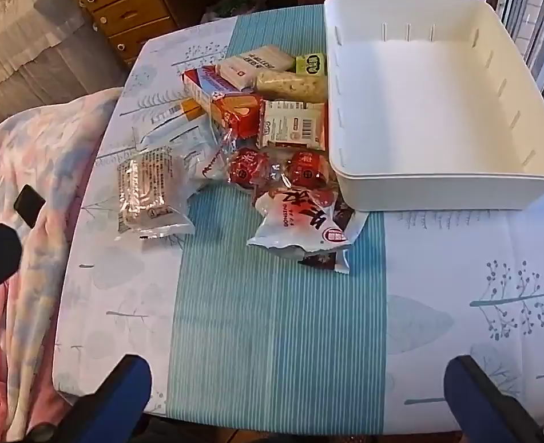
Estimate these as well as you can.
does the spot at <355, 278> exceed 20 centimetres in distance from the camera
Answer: yes
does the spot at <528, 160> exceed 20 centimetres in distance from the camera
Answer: yes
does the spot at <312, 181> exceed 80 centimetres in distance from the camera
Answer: no
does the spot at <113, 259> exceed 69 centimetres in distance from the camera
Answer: no
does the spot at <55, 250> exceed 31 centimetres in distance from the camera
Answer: yes
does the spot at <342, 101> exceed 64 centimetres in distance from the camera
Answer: no
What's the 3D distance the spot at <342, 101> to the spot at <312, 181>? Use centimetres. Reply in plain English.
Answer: The estimated distance from the spot at <312, 181> to the spot at <342, 101> is 14.6 centimetres.
